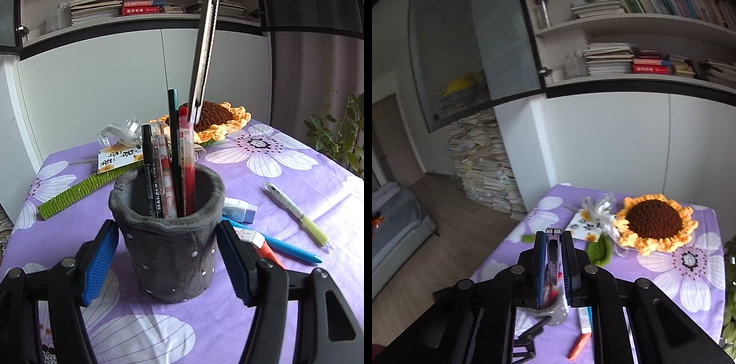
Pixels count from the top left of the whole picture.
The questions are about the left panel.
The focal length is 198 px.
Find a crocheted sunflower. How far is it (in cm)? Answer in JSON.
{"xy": [220, 118], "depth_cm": 34.9}
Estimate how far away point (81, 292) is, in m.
0.06
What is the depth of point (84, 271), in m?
0.07
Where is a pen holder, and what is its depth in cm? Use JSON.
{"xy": [169, 240], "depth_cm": 9.8}
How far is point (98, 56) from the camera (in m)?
0.54
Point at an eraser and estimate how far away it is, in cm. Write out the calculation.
Location: (240, 210)
Edge pixels: (235, 222), (242, 200)
Size in pixels = √((242 − 235)² + (222 − 200)²) = 23 px
Real size ≈ 2.5 cm
Distance from the camera = focal length × real size ÷ size in pixels = 198 × 2.5 ÷ 23 = 21.5 cm
